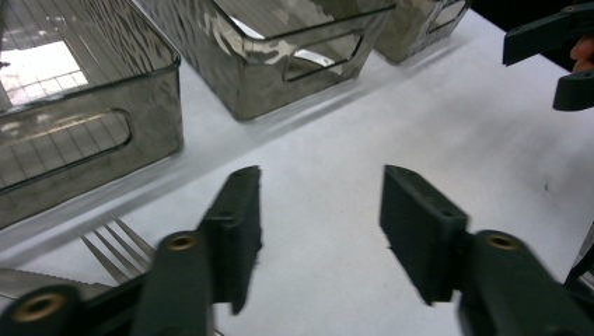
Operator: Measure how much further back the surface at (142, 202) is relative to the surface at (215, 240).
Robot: about 11.6 cm
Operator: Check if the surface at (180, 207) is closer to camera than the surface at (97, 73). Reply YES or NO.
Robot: YES
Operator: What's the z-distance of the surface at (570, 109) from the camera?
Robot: about 17.9 cm
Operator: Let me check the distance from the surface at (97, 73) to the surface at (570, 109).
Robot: about 32.6 cm
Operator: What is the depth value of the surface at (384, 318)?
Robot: about 18.4 cm
